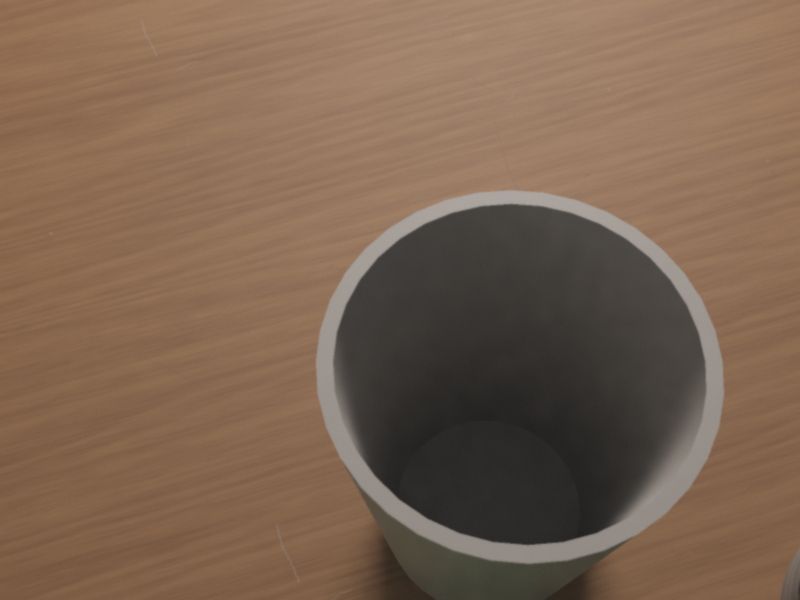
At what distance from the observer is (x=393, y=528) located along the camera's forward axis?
20.3cm

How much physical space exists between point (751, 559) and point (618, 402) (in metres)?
0.06

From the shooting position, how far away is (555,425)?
276 millimetres

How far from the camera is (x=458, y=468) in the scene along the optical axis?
282 millimetres

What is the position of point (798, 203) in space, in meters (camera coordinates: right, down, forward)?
(0.112, -0.027, 0.321)

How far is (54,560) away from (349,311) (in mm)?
115

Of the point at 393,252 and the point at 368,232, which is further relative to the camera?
the point at 368,232

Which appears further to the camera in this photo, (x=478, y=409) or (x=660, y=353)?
(x=478, y=409)

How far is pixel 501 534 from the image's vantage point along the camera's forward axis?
274mm

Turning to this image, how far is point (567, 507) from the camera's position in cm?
27.7

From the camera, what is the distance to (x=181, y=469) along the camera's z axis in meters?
0.29

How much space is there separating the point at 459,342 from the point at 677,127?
0.12 metres

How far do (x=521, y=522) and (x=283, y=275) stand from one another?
9.3 cm

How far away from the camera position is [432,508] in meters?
0.28

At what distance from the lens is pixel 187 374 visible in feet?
0.98

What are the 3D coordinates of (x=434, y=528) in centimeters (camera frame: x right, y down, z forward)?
(0.6, 3.8, 18.9)

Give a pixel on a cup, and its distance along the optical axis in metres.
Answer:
(516, 390), 0.273 metres

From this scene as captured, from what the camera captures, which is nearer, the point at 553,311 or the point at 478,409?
the point at 553,311
